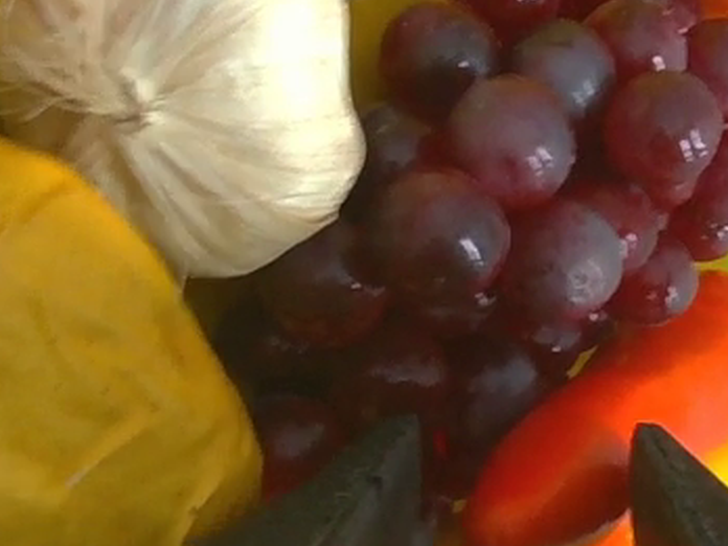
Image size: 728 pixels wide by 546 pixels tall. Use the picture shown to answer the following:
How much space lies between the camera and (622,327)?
0.565 ft

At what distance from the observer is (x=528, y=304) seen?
140 mm

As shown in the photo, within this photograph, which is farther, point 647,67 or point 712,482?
point 647,67

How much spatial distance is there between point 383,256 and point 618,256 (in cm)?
3.8

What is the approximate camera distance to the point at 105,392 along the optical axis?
3.85 inches

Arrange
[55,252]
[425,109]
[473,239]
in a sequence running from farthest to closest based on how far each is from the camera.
[425,109]
[473,239]
[55,252]

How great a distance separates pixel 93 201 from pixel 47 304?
0.014 m

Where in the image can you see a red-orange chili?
[624, 411]

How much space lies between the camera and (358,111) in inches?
6.54

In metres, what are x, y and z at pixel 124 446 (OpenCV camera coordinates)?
(-0.024, 0.018, 0.098)

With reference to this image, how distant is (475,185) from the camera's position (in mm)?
136

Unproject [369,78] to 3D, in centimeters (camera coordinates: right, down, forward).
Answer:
(0.2, -3.5, 16.8)

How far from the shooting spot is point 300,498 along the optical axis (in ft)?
0.356

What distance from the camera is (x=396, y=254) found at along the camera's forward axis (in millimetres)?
136

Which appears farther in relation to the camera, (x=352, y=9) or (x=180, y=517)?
(x=352, y=9)

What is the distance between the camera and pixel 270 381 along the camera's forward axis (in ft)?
0.507

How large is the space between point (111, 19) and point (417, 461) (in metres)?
0.071

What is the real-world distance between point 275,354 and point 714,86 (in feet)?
0.318
